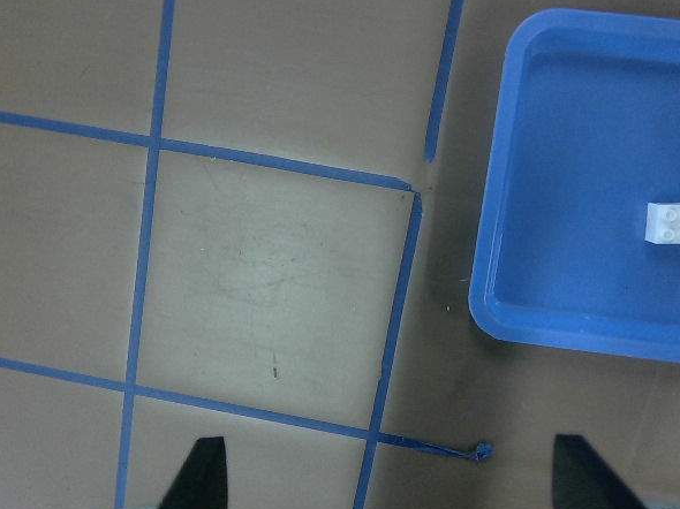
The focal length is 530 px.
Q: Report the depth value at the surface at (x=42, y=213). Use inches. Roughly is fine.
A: 20
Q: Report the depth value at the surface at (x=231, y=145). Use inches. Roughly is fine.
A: 19
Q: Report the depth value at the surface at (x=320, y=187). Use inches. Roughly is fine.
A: 19
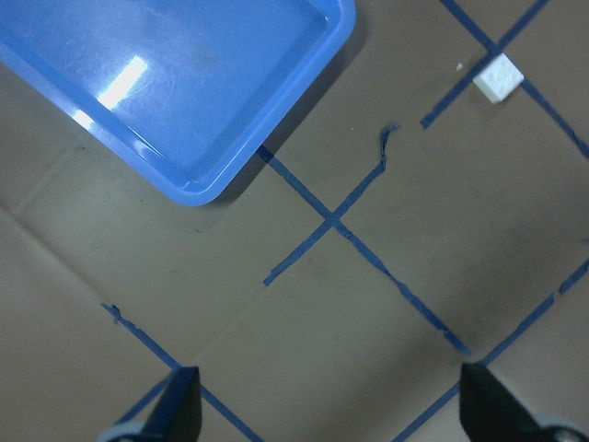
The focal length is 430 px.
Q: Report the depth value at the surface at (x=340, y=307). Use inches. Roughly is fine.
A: 19
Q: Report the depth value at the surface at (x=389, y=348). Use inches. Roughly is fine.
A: 19
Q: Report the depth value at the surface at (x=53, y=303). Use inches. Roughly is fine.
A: 18
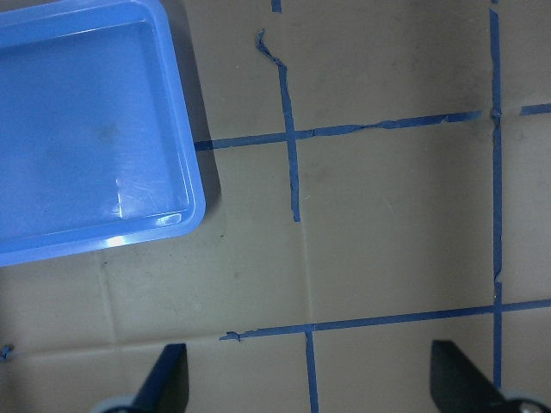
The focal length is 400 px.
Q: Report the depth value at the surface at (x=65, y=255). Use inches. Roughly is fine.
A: 19
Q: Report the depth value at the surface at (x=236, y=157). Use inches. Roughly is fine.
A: 18
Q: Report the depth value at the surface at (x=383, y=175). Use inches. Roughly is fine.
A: 18
